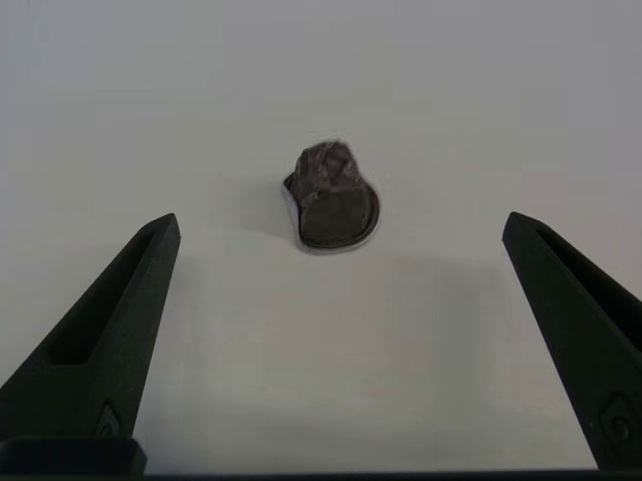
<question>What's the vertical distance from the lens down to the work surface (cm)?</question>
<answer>Approximately 14.0 cm</answer>
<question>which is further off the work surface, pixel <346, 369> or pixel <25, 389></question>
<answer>Pixel <25, 389></answer>
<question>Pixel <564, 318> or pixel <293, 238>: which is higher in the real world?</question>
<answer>Pixel <564, 318></answer>
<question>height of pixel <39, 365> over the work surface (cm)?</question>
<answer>Approximately 6.4 cm</answer>
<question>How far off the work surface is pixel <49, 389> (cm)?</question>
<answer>Approximately 6.6 cm</answer>
